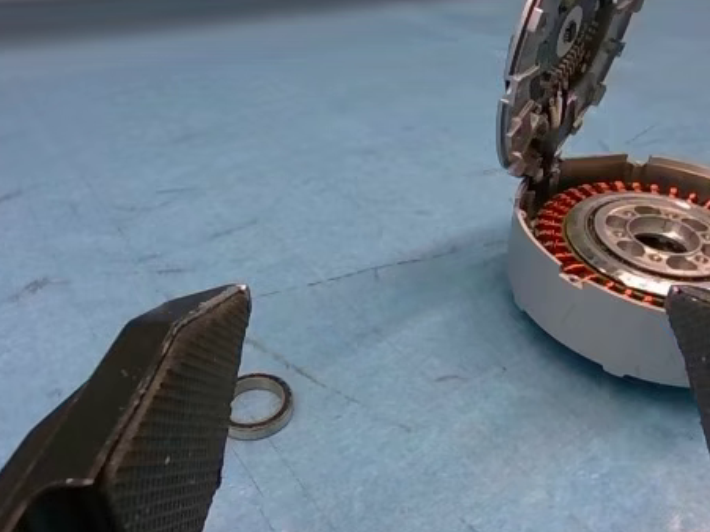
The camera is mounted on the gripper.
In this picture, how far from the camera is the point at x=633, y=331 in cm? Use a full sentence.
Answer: Looking through the camera, the point at x=633, y=331 is about 15.2 centimetres away.
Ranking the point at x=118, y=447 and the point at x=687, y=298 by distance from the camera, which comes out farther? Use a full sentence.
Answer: Between the point at x=118, y=447 and the point at x=687, y=298, the one lying at greater depth is the point at x=687, y=298.
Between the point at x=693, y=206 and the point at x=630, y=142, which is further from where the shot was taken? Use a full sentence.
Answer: Between the point at x=630, y=142 and the point at x=693, y=206, the greater distance from the camera belongs to the point at x=630, y=142.
